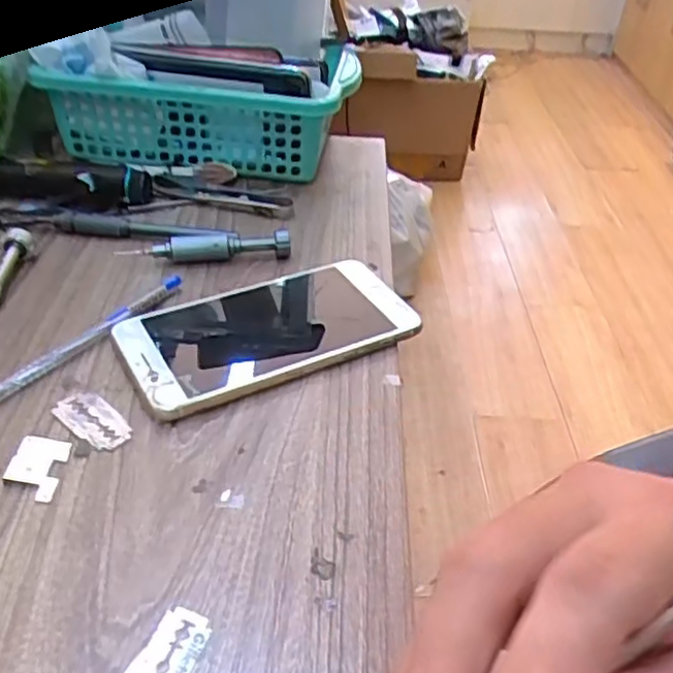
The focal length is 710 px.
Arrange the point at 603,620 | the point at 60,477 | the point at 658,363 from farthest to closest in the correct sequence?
1. the point at 658,363
2. the point at 60,477
3. the point at 603,620

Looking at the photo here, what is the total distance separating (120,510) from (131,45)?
0.36 metres

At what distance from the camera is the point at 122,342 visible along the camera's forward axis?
36.6 centimetres

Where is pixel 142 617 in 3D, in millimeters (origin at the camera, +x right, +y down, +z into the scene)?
(-70, 102, 256)

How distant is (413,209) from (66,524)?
1490 millimetres

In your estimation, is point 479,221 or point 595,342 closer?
point 595,342

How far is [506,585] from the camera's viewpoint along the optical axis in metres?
0.17

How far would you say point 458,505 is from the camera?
118.8cm

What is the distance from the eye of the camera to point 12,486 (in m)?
0.30

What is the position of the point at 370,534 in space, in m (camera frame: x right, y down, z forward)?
(0.014, 0.081, 0.290)

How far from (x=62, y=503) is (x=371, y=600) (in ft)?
0.44

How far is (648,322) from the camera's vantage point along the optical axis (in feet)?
5.07

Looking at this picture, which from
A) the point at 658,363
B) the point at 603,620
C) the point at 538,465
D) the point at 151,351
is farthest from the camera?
the point at 658,363

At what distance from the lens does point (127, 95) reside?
505 millimetres

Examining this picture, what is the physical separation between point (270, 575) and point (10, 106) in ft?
1.29

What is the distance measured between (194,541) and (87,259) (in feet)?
0.75

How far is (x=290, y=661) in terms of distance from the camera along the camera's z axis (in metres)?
0.25

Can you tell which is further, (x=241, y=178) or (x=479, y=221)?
(x=479, y=221)

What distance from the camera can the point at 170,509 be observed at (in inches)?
11.59

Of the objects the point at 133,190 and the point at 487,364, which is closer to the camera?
the point at 133,190

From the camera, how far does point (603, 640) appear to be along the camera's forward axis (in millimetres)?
153

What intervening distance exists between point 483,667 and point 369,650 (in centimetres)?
9.7

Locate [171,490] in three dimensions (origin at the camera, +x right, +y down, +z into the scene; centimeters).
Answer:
(-7.0, 6.6, 30.2)
